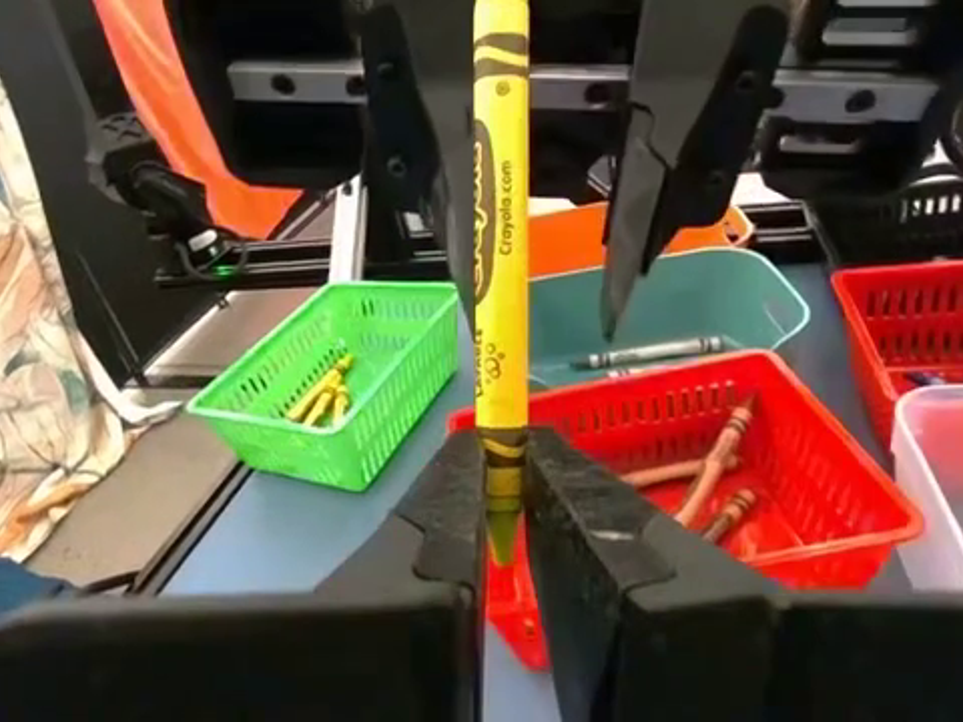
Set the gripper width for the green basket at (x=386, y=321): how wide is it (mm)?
About 159 millimeters across.
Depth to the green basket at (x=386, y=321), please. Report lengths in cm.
The green basket at (x=386, y=321) sits about 46 centimeters away.
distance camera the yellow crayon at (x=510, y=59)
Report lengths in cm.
The yellow crayon at (x=510, y=59) sits about 9 centimeters away.
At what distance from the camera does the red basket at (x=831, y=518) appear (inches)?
It's about 10 inches away.
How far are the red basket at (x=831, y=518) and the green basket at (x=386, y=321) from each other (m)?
0.29 meters or so.
